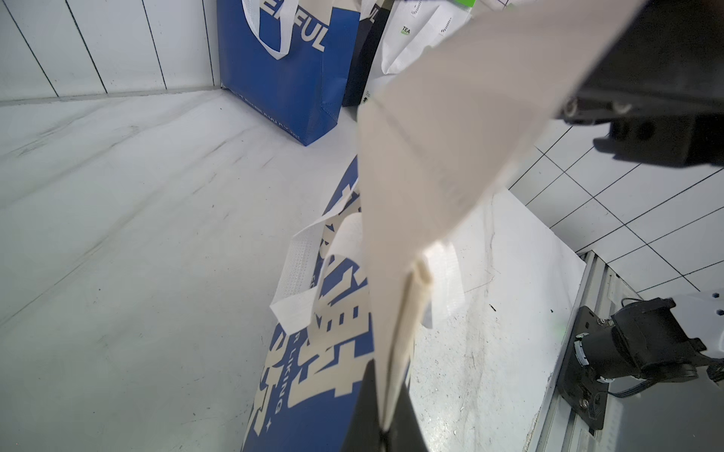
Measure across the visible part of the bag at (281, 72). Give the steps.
True size ≈ 21.3 cm
Edges: (220, 72), (348, 72)
Apparent size = 348 − 220 = 128 px
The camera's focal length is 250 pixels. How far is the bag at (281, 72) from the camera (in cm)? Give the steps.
Distance = focal length × true size ÷ apparent size = 250 × 21.3 ÷ 128 = 41.6 cm
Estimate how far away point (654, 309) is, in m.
0.333
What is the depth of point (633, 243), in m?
0.566
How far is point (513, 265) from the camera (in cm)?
50.4
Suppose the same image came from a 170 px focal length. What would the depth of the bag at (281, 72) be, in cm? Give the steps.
Distance = focal length × true size ÷ apparent size = 170 × 21.3 ÷ 128 = 28.3 cm
